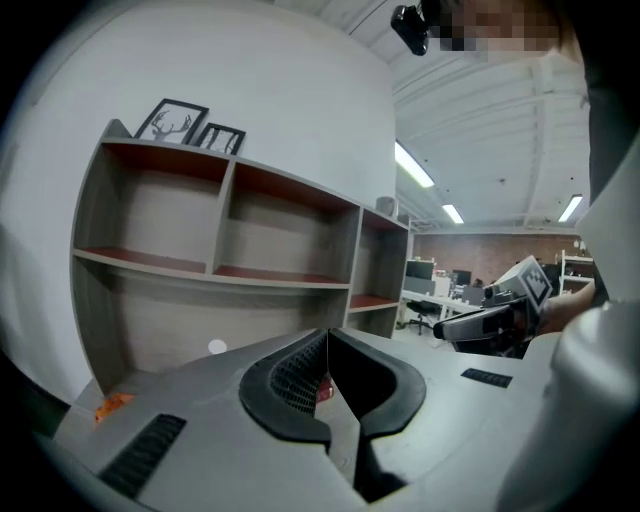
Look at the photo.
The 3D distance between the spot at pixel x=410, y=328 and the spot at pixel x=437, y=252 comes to 300 centimetres.
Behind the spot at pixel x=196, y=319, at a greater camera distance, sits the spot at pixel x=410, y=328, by 223 centimetres.
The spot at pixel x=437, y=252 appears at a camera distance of 420 centimetres.
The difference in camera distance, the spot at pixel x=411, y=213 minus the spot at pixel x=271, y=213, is 345 centimetres.
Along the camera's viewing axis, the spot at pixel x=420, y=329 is 237 centimetres out.
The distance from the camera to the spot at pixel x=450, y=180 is 215 centimetres.
